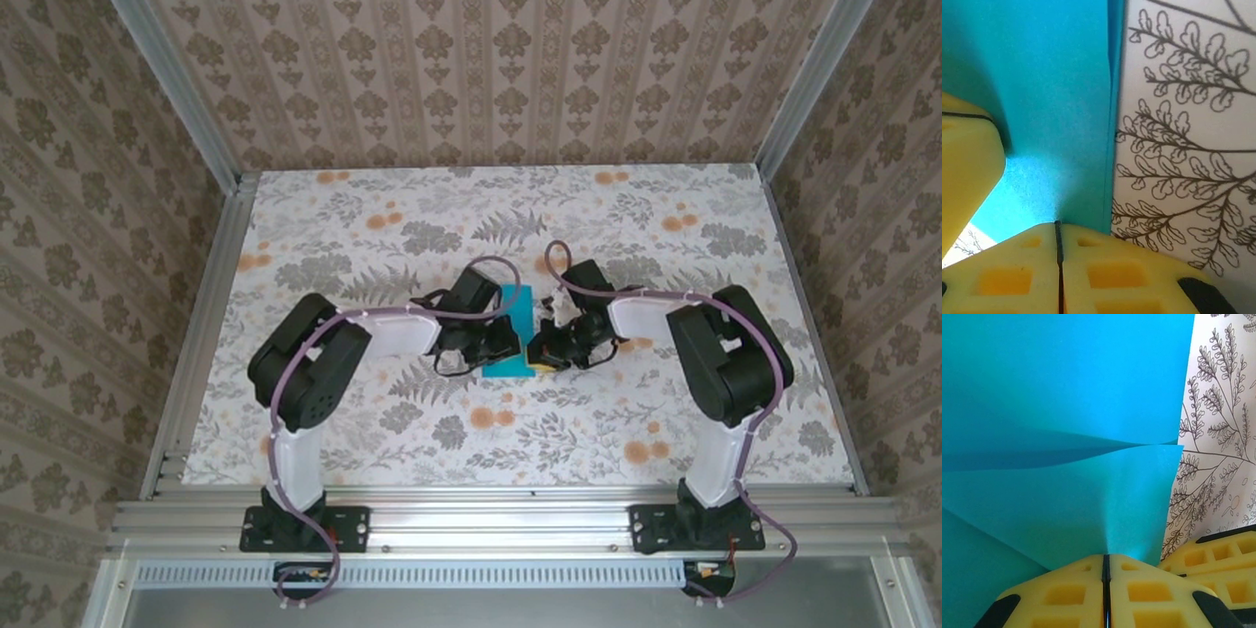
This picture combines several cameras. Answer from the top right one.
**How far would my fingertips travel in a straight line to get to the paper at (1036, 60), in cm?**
roughly 5.0 centimetres

